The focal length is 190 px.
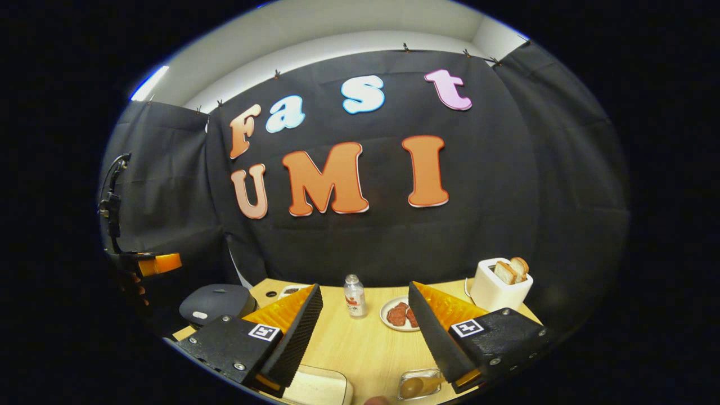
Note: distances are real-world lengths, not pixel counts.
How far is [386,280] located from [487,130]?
0.887m

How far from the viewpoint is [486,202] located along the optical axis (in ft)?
2.026

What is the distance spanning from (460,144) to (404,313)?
0.742 m

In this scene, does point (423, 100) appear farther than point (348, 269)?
No

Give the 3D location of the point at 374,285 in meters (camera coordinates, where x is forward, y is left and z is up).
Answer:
(0.770, -0.064, -0.417)

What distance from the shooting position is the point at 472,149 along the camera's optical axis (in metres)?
0.604

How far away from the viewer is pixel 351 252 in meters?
0.771

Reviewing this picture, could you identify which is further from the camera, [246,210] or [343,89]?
[246,210]

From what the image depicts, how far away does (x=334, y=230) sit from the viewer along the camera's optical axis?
772 millimetres

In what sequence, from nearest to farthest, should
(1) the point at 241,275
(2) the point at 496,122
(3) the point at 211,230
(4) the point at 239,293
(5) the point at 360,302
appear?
(4) the point at 239,293 < (5) the point at 360,302 < (2) the point at 496,122 < (3) the point at 211,230 < (1) the point at 241,275

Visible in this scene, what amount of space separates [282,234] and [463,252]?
2.806 ft

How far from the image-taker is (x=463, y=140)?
60.7cm

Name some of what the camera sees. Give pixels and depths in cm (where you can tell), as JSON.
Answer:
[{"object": "white container", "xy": [315, 386]}, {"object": "white toaster", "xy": [498, 284], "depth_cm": 34.4}, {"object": "cooker", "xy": [216, 302]}, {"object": "table", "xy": [365, 349]}, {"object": "clear holder", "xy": [419, 386]}, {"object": "small bottle", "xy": [353, 295], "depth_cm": 48.8}]

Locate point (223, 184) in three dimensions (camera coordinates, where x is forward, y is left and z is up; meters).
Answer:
(0.860, 0.839, 0.156)

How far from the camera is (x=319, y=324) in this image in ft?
1.611

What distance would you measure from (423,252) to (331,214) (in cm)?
43.4

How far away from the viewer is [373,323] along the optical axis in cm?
48.2

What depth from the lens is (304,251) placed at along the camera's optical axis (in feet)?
2.703
